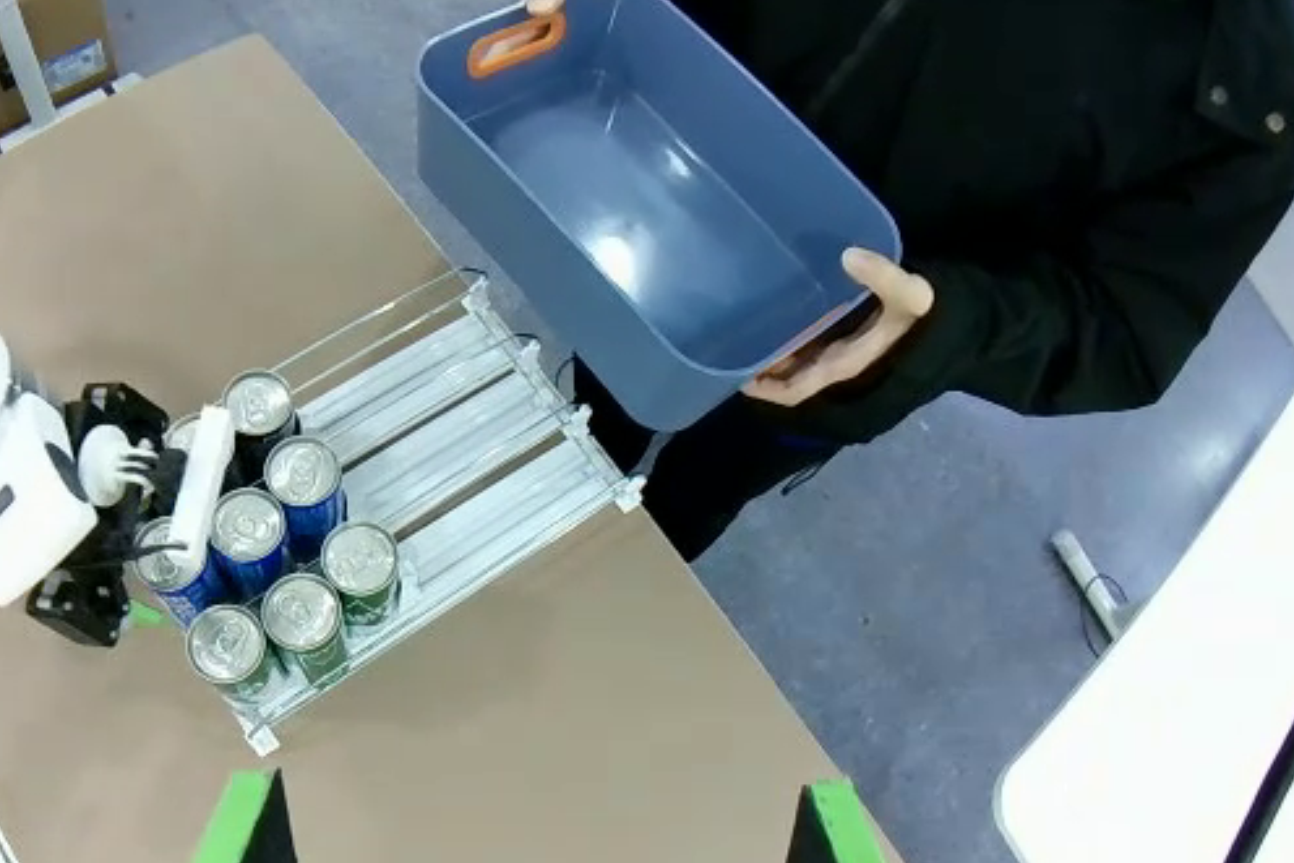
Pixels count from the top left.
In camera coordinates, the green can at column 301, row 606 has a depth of 594 mm.
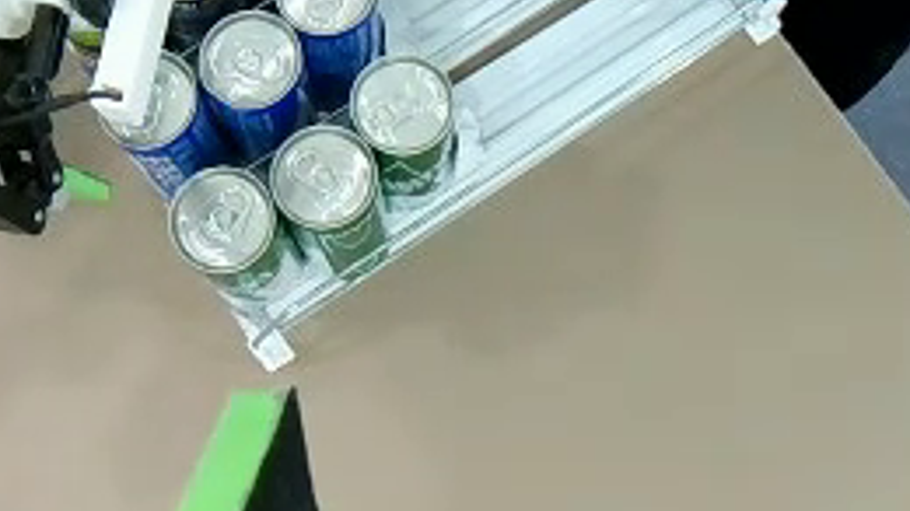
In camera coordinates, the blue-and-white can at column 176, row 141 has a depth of 597 mm.
